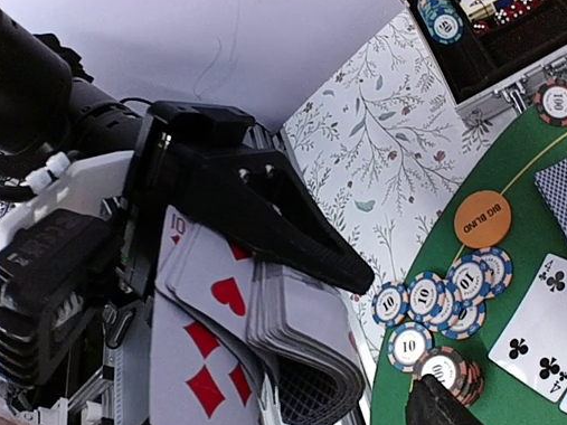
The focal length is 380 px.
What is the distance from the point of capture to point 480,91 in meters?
0.282

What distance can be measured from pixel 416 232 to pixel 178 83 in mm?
432

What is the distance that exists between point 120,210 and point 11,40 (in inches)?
3.48

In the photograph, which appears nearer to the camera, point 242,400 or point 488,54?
point 242,400

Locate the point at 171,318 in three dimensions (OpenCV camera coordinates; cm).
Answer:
(-2.9, 2.8, 9.4)

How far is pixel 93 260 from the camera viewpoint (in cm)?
9.9

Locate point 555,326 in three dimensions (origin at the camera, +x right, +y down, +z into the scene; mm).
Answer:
(175, 75, 196)

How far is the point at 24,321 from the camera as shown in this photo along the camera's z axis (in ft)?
0.238

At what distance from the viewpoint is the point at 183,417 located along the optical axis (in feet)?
0.254

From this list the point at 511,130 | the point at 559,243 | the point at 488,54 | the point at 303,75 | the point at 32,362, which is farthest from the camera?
the point at 303,75

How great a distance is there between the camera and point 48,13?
43.8cm

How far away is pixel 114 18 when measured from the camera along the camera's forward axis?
0.470 metres

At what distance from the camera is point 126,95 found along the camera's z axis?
559mm

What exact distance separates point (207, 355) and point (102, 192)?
0.254ft

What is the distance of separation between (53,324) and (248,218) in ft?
0.243

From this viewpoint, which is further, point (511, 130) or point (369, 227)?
point (369, 227)

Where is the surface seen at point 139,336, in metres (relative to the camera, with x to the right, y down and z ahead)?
(-0.262, 0.223, 0.634)

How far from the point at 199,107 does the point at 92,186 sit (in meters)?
0.054

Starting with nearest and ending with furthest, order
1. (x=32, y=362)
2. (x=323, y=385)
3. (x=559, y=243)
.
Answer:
(x=32, y=362) < (x=323, y=385) < (x=559, y=243)

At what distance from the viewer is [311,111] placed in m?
0.525

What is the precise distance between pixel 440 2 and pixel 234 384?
42.5 centimetres

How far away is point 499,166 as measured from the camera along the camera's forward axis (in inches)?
10.77

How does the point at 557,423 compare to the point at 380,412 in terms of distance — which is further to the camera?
the point at 380,412
